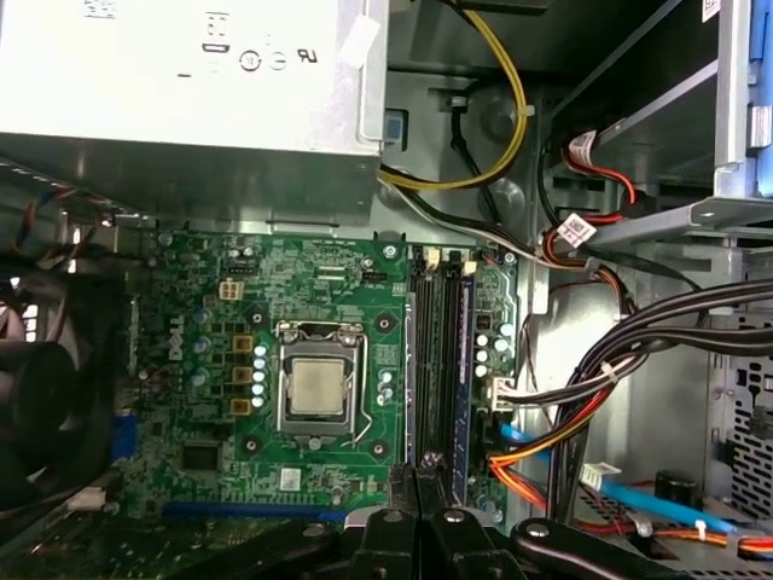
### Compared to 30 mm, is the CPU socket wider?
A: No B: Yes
B

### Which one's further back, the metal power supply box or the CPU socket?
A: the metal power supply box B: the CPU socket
B

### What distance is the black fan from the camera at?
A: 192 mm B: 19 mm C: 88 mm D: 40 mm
A

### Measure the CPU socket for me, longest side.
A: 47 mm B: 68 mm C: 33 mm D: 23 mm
B

